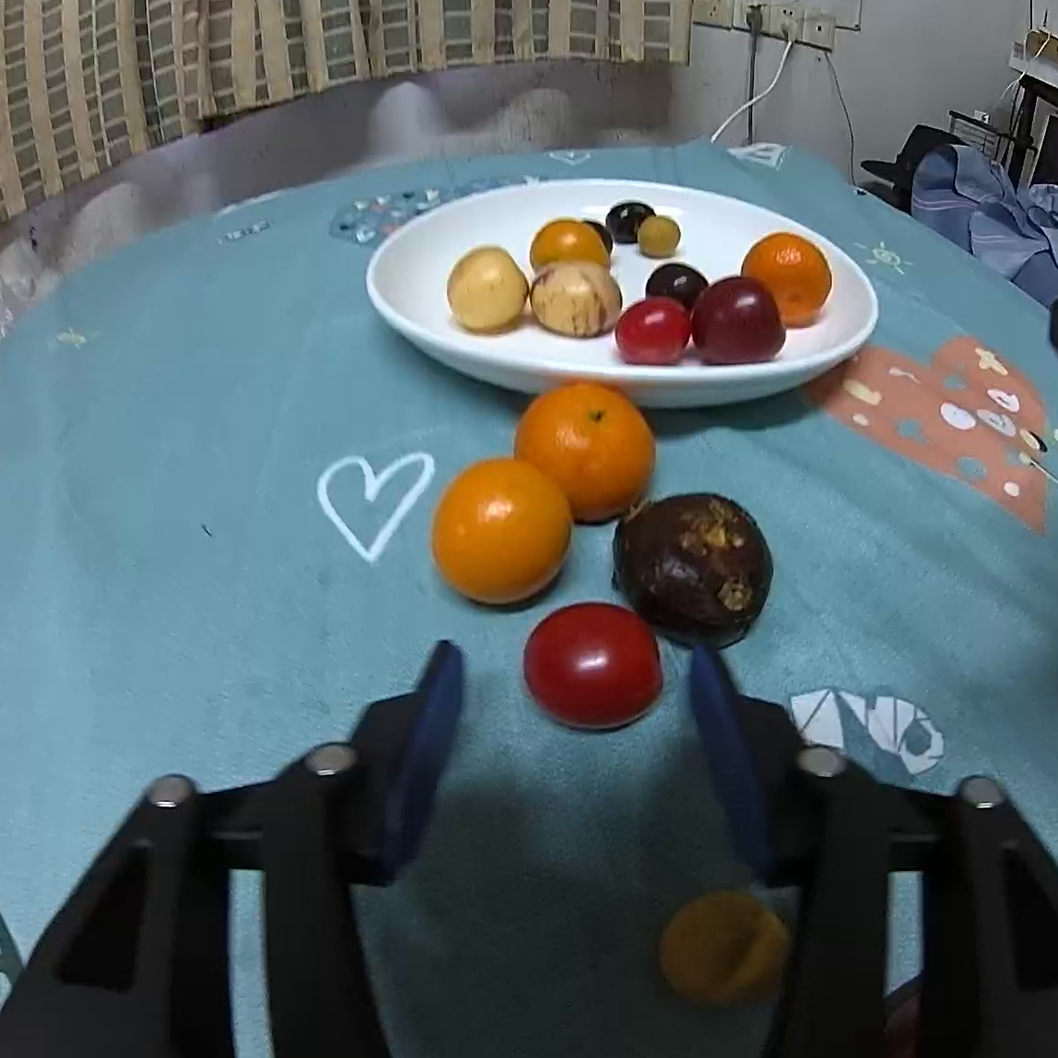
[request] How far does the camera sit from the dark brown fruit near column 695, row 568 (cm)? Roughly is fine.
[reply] The depth is 14 cm.
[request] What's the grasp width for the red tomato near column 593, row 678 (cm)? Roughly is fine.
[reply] Around 3 cm across.
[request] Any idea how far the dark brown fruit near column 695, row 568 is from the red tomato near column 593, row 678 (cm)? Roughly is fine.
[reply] Roughly 4 cm in a straight line.
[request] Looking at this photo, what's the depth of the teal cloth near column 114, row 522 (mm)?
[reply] I'd say 174 mm.
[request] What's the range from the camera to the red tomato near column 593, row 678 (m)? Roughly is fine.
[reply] Around 0.12 m.
